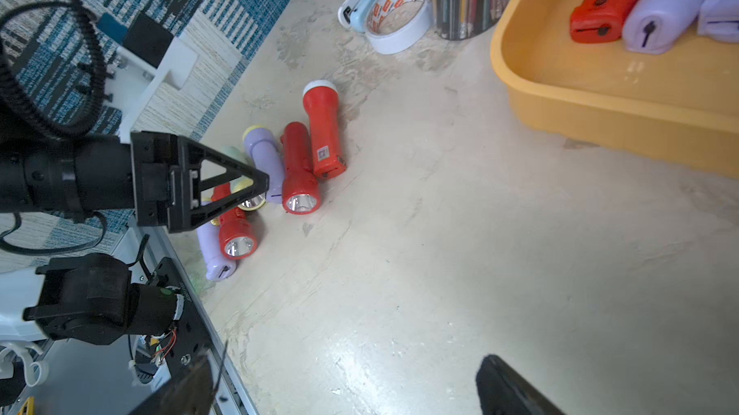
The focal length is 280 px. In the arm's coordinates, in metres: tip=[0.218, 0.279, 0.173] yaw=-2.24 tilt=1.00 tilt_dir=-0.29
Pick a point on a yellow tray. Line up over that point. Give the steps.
Yellow tray: pixel (659, 106)
Where the gripper would land: (446, 366)
Offset right in the image ≈ 0.145 m
Offset up in the image ≈ 0.122 m
Image right, in the arm's axes = (cos(yaw), sin(yaw)) = (cos(-2.24), sin(-2.24)) = (-0.620, -0.784)
Image up, in the arm's axes = (-sin(yaw), cos(yaw)) = (0.784, -0.620)
Move = offset right × image right + offset up × image up = 0.145 × (-0.620, -0.784) + 0.122 × (0.784, -0.620) = (0.006, -0.189) m
Target = tip + move = (0.218, 0.279) + (0.006, -0.189) = (0.224, 0.090) m
Length of the move = √(0.006² + (-0.189)²) = 0.189 m
Lined up already (within 0.02 m)? 0.189 ≥ 0.02, so no
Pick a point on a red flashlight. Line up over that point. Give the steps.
Red flashlight: pixel (319, 94)
Where the gripper would land: (446, 366)
Offset right in the image ≈ -0.106 m
Offset up in the image ≈ 0.289 m
Image right, in the arm's axes = (cos(yaw), sin(yaw)) = (cos(-2.24), sin(-2.24)) = (-0.620, -0.784)
Image up, in the arm's axes = (-sin(yaw), cos(yaw)) = (0.784, -0.620)
Move = offset right × image right + offset up × image up = -0.106 × (-0.620, -0.784) + 0.289 × (0.784, -0.620) = (0.292, -0.096) m
Target = tip + move = (0.218, 0.279) + (0.292, -0.096) = (0.510, 0.183) m
Length of the move = √(0.292² + (-0.096)²) = 0.307 m
Lined up already (within 0.02 m)? 0.307 ≥ 0.02, so no
